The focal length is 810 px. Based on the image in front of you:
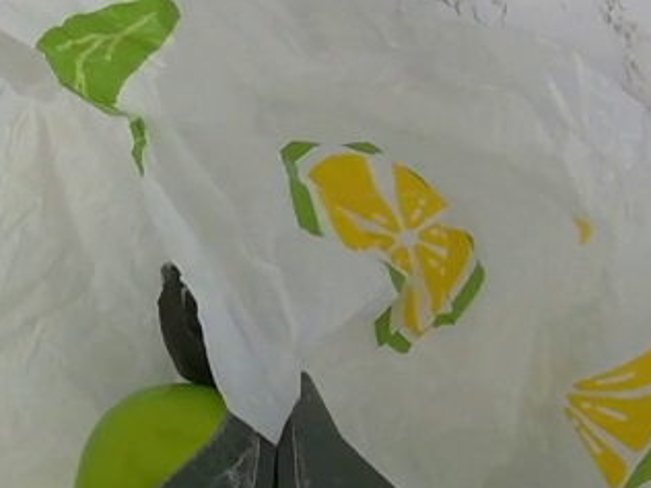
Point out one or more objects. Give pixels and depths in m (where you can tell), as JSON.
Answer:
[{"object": "lime-green fruit", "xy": [143, 445]}, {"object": "plastic bag", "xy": [499, 194], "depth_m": 0.340}]

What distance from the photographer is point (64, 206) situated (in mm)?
382

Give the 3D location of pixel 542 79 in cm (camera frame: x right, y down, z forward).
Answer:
(9.5, -7.2, 36.0)

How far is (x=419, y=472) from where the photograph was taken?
0.967 ft

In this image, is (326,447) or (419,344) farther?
(419,344)

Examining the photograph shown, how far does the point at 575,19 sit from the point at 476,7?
0.043m

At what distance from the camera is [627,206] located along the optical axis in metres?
0.346

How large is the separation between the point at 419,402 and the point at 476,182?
9.8 cm

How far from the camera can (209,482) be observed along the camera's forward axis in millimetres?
92

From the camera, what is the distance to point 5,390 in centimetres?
37.0

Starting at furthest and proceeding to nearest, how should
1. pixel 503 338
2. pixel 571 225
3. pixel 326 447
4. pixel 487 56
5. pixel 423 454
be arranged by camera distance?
pixel 487 56 → pixel 571 225 → pixel 503 338 → pixel 423 454 → pixel 326 447

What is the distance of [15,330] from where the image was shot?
374 millimetres

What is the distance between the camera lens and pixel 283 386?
0.134 metres

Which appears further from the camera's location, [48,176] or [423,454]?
[48,176]

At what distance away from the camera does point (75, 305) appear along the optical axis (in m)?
0.375

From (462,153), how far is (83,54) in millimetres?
196

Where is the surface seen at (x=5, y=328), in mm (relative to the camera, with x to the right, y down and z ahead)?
(-152, 40, 374)

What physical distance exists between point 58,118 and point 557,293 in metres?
0.241
